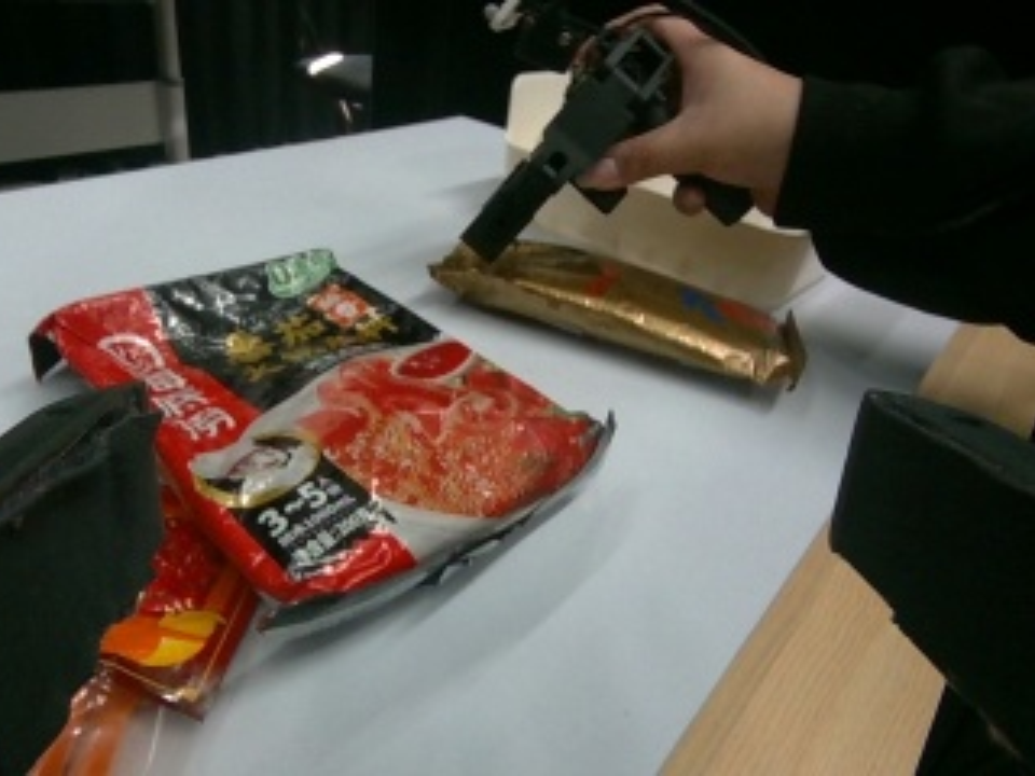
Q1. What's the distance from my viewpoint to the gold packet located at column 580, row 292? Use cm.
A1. 35.8 cm

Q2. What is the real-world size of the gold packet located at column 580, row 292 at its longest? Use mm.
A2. 184 mm

